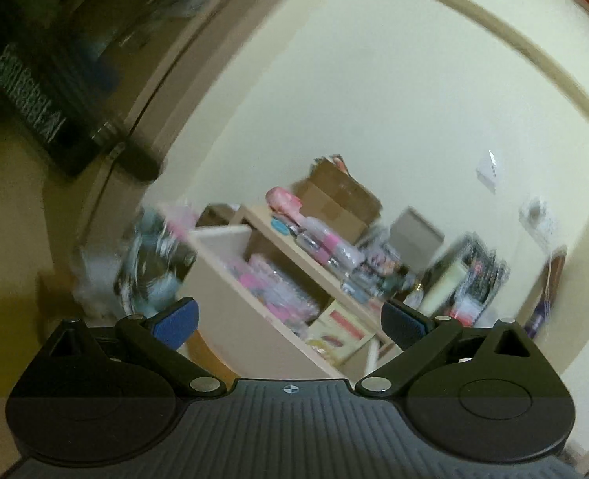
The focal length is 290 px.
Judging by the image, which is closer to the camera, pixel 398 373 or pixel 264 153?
pixel 398 373

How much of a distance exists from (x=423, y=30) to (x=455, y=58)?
0.507 ft

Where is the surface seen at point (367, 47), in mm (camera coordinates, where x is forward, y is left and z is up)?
(820, -249, 659)

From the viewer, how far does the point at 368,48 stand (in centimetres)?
81.9

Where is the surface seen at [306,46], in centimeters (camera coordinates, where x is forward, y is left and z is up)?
(88.9, -4.3, 69.8)

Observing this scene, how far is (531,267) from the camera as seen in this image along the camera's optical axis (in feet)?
2.222

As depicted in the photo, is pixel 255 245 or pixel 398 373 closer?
pixel 398 373

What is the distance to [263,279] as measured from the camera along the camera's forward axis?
533 mm

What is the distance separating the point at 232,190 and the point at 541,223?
104.2 centimetres

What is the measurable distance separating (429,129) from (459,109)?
0.129 metres

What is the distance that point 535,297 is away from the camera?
26.16 inches

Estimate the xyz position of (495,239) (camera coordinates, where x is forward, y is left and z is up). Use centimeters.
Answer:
(72.0, -60.0, -0.1)

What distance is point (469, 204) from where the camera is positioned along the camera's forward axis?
74.6 cm

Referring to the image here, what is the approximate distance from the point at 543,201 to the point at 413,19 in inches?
30.15

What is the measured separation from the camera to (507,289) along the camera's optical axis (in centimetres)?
70.7

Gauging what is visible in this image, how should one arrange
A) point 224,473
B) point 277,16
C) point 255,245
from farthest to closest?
point 277,16
point 255,245
point 224,473

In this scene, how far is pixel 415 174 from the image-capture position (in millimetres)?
797

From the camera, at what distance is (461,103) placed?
2.402 feet

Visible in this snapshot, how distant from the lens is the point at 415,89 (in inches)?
30.68

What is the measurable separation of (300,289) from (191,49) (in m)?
0.772

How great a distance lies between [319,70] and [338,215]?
54.4 centimetres

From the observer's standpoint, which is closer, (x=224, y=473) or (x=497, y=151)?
(x=224, y=473)

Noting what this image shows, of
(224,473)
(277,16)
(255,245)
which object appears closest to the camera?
(224,473)
